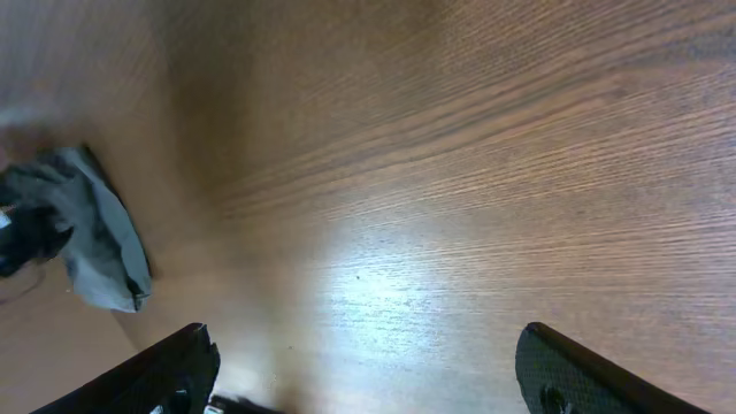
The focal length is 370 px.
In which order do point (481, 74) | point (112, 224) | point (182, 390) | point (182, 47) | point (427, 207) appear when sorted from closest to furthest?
point (182, 390) → point (481, 74) → point (427, 207) → point (182, 47) → point (112, 224)

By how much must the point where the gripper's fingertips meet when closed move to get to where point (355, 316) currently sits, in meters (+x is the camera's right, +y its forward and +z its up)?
(-0.008, 0.261, -0.071)

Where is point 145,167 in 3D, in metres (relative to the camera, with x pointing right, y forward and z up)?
(-0.284, 0.481, 0.050)

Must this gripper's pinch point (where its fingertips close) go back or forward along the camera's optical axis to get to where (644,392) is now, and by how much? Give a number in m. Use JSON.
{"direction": "back", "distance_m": 0.035}

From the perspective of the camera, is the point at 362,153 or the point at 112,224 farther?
the point at 112,224

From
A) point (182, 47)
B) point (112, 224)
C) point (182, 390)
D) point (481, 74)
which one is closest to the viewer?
point (182, 390)

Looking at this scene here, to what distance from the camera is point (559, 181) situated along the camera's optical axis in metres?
0.200

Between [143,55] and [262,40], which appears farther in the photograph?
[143,55]

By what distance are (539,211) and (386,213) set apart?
10.7 centimetres

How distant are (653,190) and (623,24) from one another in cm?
7.8

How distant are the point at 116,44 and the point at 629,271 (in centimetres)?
49.9

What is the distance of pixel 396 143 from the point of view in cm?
24.9

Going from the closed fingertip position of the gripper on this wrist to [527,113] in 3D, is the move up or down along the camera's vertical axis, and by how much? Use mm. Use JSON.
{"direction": "up", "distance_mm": 83}

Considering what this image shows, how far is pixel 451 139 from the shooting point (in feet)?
0.740

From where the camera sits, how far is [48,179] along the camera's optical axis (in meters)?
0.585

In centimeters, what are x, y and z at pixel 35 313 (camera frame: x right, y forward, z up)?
(-75.5, 84.7, -24.7)

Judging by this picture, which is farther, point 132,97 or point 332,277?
point 132,97

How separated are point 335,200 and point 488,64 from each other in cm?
15.7

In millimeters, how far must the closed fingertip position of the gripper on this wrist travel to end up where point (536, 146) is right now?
154

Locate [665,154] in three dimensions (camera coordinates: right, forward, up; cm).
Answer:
(13.7, 16.9, 2.3)

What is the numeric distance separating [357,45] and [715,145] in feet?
0.618

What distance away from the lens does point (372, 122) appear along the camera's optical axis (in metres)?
0.253

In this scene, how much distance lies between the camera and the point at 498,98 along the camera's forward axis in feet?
0.656

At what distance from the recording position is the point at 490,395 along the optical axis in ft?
0.977

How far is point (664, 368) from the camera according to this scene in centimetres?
21.0

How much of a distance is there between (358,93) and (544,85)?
0.115 metres

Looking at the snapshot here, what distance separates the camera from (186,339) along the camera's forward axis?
8.2cm
